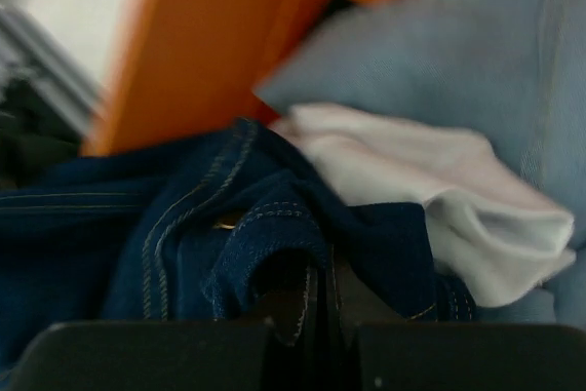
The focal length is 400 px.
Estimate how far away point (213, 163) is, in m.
0.167
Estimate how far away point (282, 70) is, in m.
0.233
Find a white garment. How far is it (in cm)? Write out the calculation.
Position in the image: (498, 232)
Edge pixels: (328, 103), (551, 274)
Apparent size = √((551 - 328)² + (274 - 103)²) = 281 px
Actual size ≈ 13.3 cm
Depth = focal length · actual size / apparent size = 400 · 13.3 / 281 = 18.9 cm
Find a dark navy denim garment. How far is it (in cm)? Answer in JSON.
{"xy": [116, 237], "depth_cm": 17.3}
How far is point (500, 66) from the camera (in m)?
0.201
